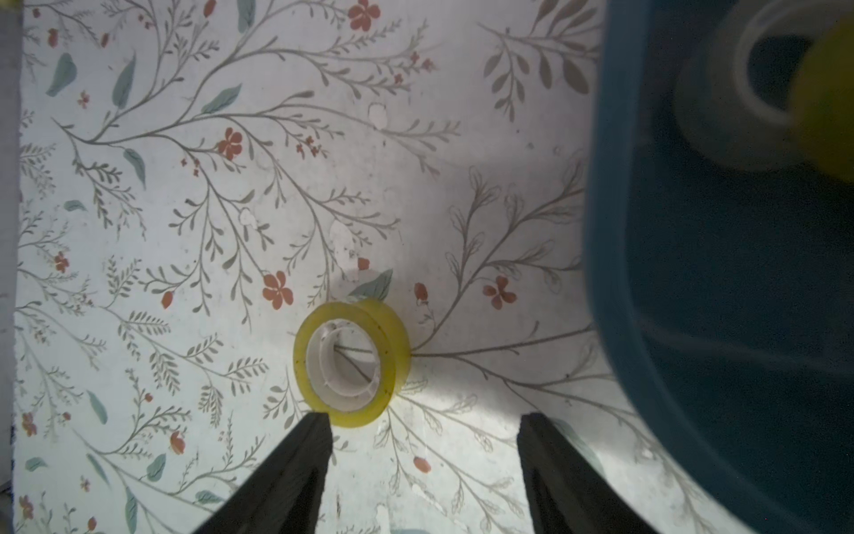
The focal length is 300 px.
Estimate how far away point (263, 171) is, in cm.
15.4
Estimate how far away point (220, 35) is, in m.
0.158
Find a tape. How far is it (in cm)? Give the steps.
Position in the image: (348, 381)
Edges: (294, 370), (410, 357)
Size in pixels = sqrt((410 - 294)**2 + (370 - 357)**2) = 117 px
True size ~ 5.1 cm
Depth = focal length * true size / size in pixels = 300 * 5.1 / 117 = 13.1 cm
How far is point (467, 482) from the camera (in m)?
0.129
